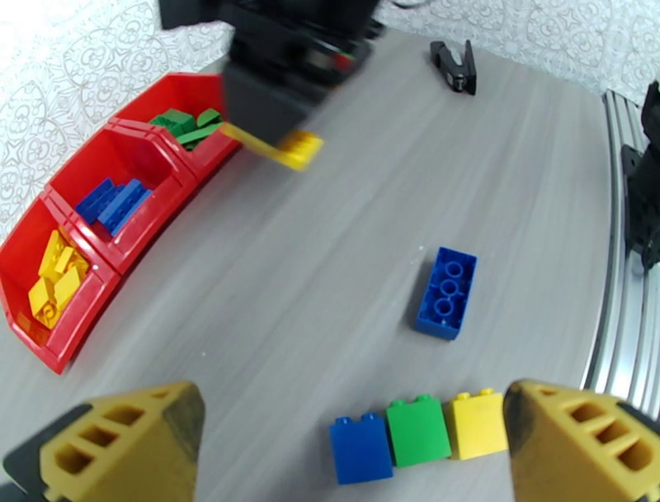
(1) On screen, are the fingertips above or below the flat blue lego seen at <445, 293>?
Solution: below
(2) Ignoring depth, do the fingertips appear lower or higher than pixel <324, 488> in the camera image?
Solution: higher
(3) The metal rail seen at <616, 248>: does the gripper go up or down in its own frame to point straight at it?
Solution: down
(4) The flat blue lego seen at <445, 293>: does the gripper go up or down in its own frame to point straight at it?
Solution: down
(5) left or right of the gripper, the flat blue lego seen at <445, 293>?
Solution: right
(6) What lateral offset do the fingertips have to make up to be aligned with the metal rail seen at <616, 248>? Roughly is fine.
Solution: 0.27 m right
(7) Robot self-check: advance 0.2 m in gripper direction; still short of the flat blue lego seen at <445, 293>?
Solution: nope
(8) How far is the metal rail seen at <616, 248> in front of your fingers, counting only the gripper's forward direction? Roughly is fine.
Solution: 0.17 m
